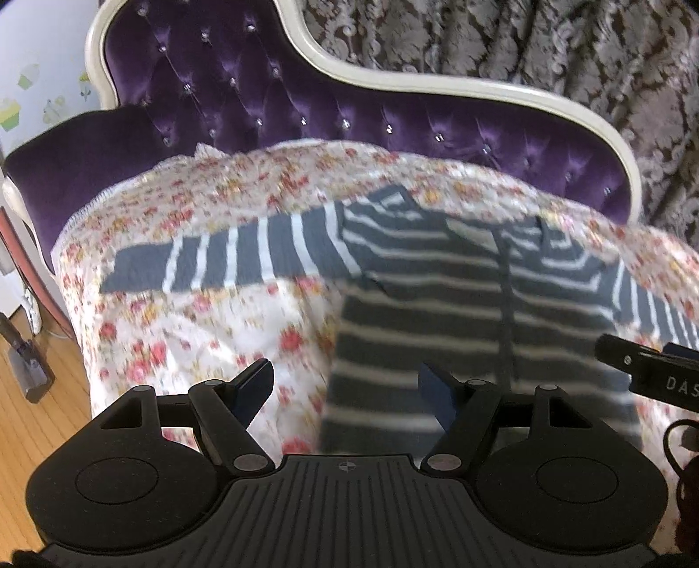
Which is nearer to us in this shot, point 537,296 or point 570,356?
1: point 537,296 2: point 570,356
2
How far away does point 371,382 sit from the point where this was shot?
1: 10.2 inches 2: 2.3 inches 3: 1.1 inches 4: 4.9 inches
1
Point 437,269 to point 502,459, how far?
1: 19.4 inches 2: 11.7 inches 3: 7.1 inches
2
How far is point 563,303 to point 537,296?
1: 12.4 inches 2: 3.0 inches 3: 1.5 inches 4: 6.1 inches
3
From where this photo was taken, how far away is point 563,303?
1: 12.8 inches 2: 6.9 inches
1
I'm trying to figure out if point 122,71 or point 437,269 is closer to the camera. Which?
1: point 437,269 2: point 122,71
1
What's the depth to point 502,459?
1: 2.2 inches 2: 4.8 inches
1
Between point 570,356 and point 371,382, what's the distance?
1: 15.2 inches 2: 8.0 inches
2
